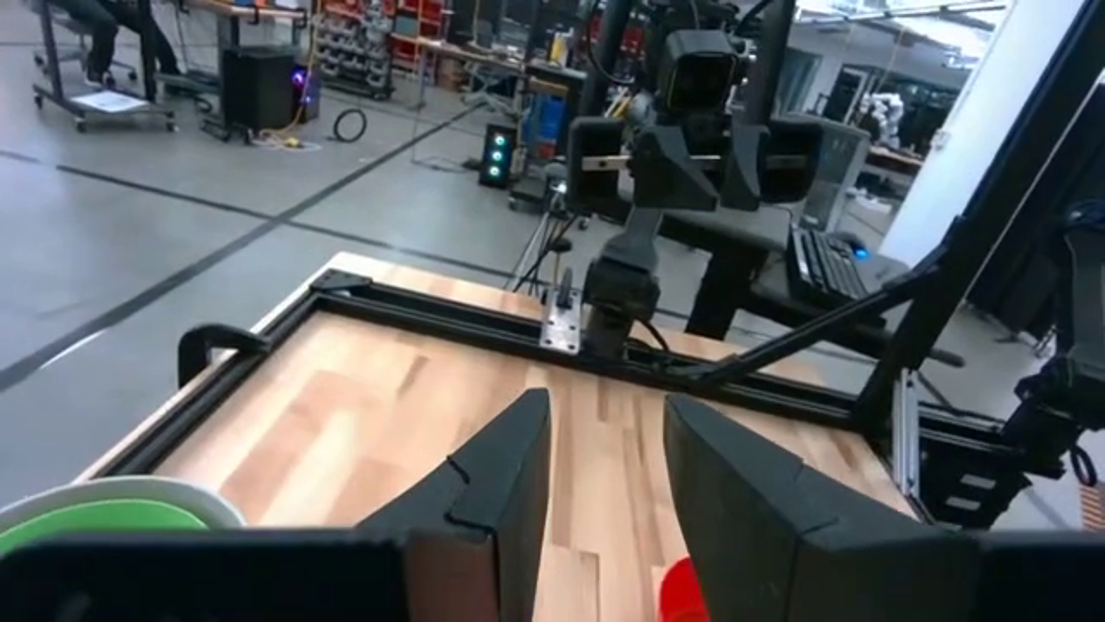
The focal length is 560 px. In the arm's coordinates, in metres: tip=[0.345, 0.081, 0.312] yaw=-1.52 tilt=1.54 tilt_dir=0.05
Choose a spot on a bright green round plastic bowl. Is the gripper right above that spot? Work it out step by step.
Bright green round plastic bowl: at (116, 515)
Going straight down, the gripper lands: below the picture
Offset right in the picture ≈ -0.230 m
Offset up in the picture ≈ 0.161 m
Picture right, in the arm's axes = (cos(yaw), sin(yaw)) = (cos(-1.52), sin(-1.52)) = (0.051, -0.999)
Picture up, in the arm's axes = (-sin(yaw), cos(yaw)) = (0.999, 0.051)
Move = offset right * picture right + offset up * picture up = -0.230 * (0.051, -0.999) + 0.161 * (0.999, 0.051) = (0.149, 0.238) m
New position = tip + move = (0.345, 0.081) + (0.149, 0.238) = (0.494, 0.319) m
Length of the move = sqrt(0.149^2 + 0.238^2) = 0.281 m
Lined up (within 0.02 m)? 0.281 >= 0.02, so no
